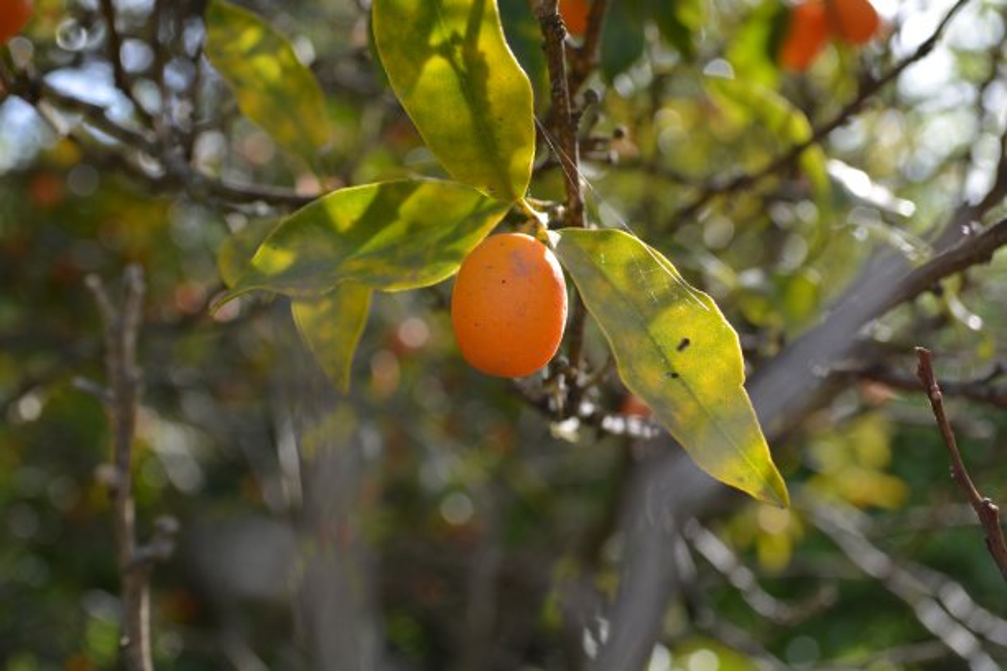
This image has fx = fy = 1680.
Prompt: The green leaf at (374, 239) — how wide is it in reality? I need it in cm. Reply in plain English.
Response: I'd put it at 2.4 centimeters.

Prompt: To pick up the ripe orange fruit at (509, 306), how wide is it across? I need it in cm. Reply in plain English.
Response: 2.5 centimeters, roughly.

Prompt: Please estimate the real-world length of the green leaf at (374, 239), taking its longest visible dimension. I need it in cm. Reply in plain English.
Response: 6.8 centimeters end to end.

